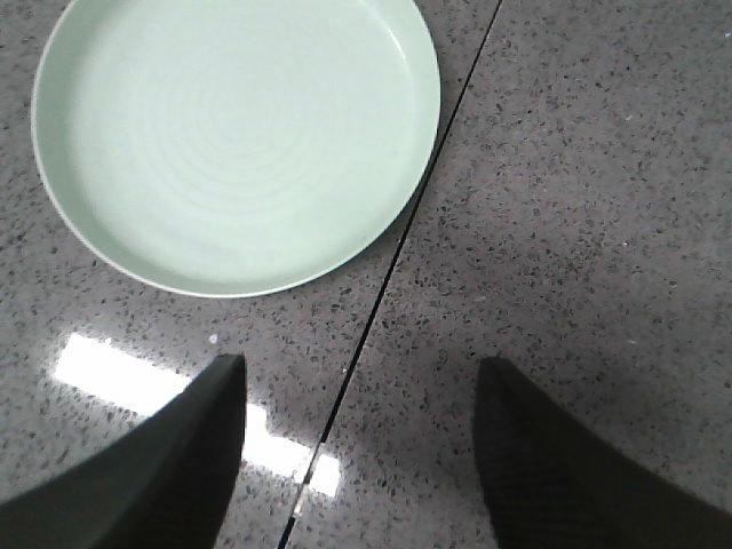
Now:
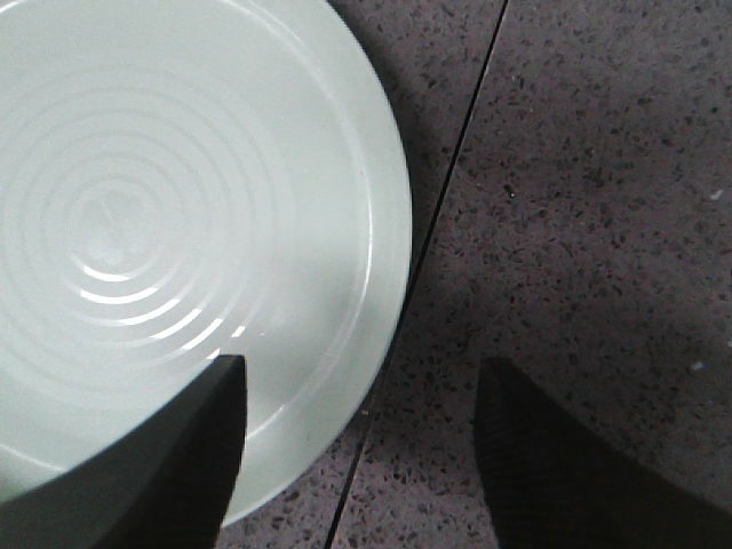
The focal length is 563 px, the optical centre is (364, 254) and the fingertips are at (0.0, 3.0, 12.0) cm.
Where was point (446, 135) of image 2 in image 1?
[461, 71]
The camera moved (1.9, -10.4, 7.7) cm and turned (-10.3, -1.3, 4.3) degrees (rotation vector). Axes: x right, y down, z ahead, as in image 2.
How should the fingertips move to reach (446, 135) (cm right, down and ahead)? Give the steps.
In image 1: (461, 71)
Lens distortion: small
Corrected for the turn = (461, 71) rotated by (10.3, 1.3, -4.3) degrees = (463, -58)
Parallax in y = -58 − 135 = -193 px
Pixels from centre = -58 − 254 = -312 px
Depth = (focal length × move down − pixels from centre × move ahead) / parallax = (563 × (-10.4) − (-312) × 7.7) / (-193) = (-5855.2 − (-2402.4)) / (-193) = -3452.8 / (-193) = 17.9 cm
Right of the camera = (x − centre x) × depth / focal length = (446 − 364) × 17.9 / 563 = 2.6 cm
Down from the camera = (y − centre y) × depth / focal length = (135 − 254) × 17.9 / 563 = -3.8 cm
Offset = (right, down, depth) − fingertips = (2.6, -3.8, 17.9) − (0.0, 3.0, 12.0) = (2.6, -6.8, 5.9) cm
Is that point where the fingertips would close? no
